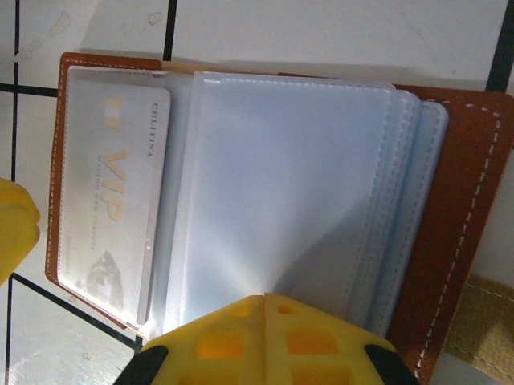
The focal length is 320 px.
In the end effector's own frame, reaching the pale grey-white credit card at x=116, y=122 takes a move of 5.3 centimetres left, 4.5 centimetres up and 4.7 centimetres forward.
